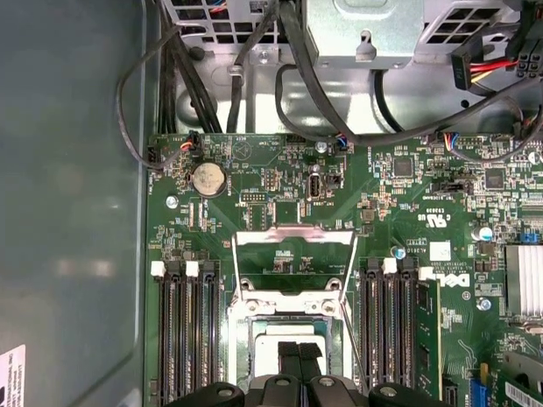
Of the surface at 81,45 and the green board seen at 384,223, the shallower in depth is the surface at 81,45.
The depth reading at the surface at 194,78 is 23 cm.
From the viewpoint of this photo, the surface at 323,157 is 22 cm away.
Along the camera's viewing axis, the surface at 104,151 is 17 cm out.
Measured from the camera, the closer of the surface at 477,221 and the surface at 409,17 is the surface at 409,17.
